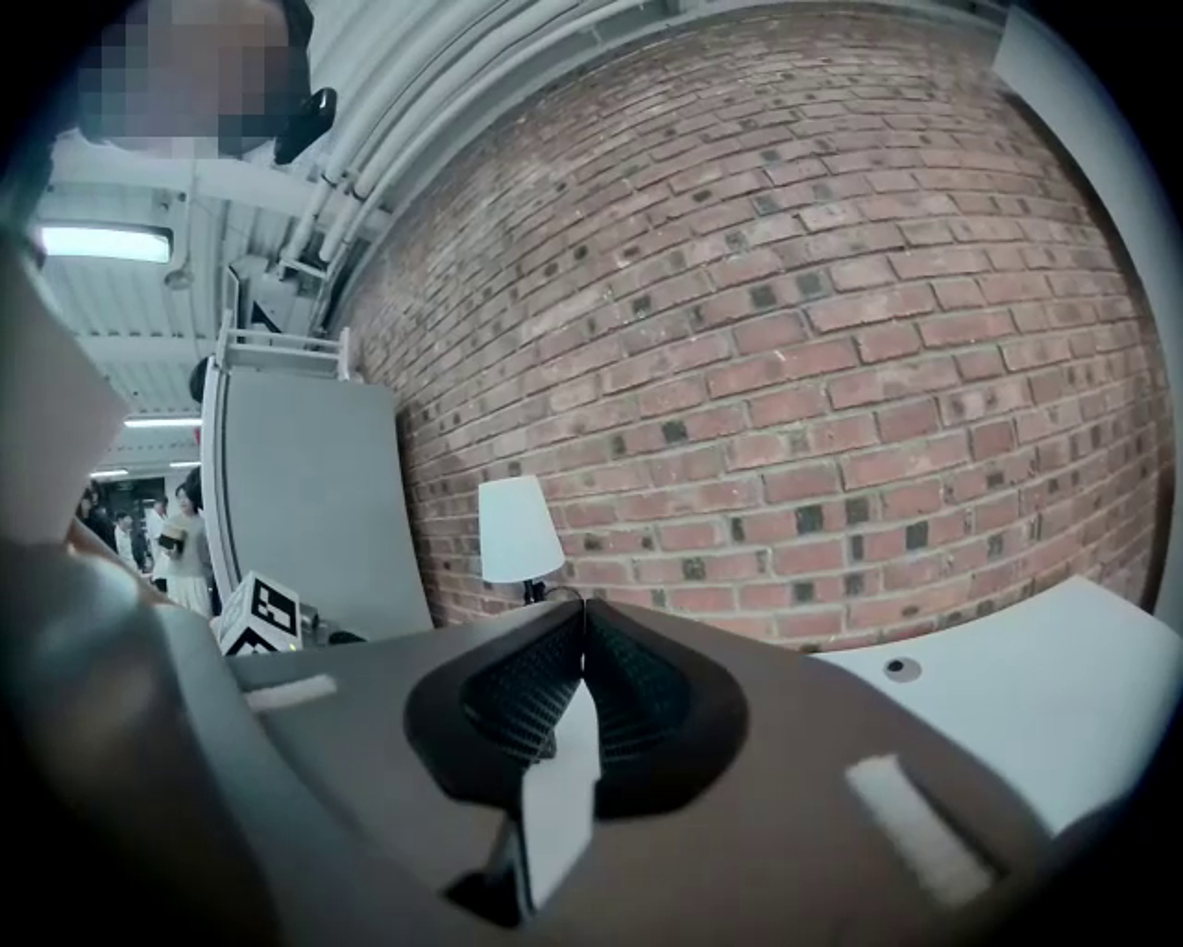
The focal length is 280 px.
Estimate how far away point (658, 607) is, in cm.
47.3
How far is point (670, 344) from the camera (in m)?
0.44
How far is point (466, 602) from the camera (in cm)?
76.8
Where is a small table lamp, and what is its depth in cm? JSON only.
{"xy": [520, 541], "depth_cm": 45.5}
